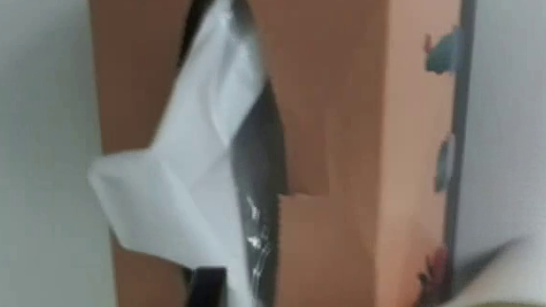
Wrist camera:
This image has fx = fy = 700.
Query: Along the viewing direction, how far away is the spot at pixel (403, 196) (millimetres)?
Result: 246 mm from the camera.
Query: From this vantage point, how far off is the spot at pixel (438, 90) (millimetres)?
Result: About 268 mm.
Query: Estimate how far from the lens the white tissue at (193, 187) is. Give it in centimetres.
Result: 21.0 cm from the camera.
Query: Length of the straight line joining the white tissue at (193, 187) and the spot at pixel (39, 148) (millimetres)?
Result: Roughly 286 mm.
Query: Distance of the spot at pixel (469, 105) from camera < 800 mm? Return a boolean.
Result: True
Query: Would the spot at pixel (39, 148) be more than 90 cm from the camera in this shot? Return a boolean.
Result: False
